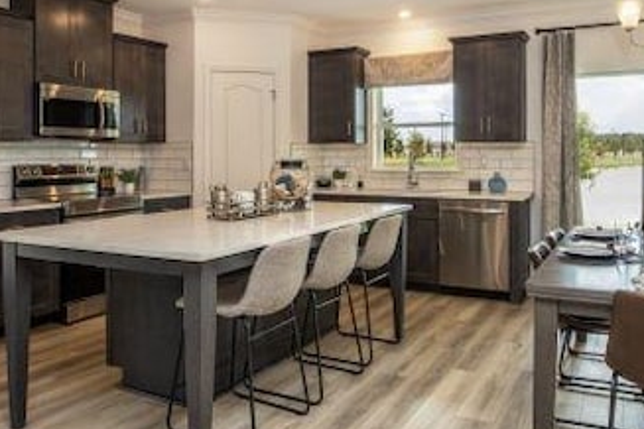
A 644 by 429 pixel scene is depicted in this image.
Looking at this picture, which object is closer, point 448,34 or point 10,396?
point 10,396

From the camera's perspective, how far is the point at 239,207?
12.0ft

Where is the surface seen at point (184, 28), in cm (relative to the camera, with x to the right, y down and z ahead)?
(-136, -185, 598)

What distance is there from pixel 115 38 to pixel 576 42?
421 centimetres

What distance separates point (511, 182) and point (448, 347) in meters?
2.29

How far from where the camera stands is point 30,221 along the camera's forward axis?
4507 mm

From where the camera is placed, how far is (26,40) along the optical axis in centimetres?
475

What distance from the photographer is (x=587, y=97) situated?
5575 mm

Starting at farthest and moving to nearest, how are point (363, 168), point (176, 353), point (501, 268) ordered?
point (363, 168) → point (501, 268) → point (176, 353)

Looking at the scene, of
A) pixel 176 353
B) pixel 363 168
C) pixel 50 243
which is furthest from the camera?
pixel 363 168

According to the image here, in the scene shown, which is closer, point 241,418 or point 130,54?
point 241,418

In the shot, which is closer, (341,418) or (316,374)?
(341,418)

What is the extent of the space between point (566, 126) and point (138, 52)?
159 inches

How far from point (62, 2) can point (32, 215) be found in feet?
5.93

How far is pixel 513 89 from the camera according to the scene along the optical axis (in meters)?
5.56

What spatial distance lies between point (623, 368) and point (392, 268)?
2138 millimetres

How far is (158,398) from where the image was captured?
3.41 m

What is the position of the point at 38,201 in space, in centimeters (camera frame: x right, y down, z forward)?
(-225, -12, 499)

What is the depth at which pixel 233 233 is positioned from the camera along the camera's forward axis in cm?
298

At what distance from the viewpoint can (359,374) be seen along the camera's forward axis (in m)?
3.74

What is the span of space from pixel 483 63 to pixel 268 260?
381cm

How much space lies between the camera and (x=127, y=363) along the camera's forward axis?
3538 mm

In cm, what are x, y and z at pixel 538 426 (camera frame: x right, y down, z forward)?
(86, 83, 253)
